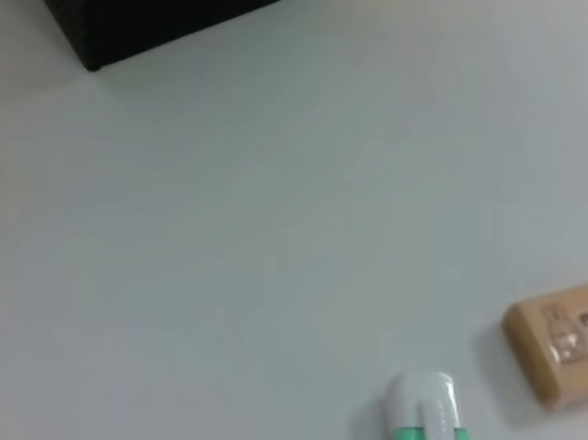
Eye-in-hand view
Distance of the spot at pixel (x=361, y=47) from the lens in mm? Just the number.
268
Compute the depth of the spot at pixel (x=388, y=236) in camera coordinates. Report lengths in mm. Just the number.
240
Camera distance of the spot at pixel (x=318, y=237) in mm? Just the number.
237
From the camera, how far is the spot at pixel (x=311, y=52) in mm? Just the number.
264
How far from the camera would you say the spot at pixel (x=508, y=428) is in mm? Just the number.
221
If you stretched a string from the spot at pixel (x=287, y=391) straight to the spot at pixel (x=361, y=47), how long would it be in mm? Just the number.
101
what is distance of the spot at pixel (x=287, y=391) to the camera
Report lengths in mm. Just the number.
217
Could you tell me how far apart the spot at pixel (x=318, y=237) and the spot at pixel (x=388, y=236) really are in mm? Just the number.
17
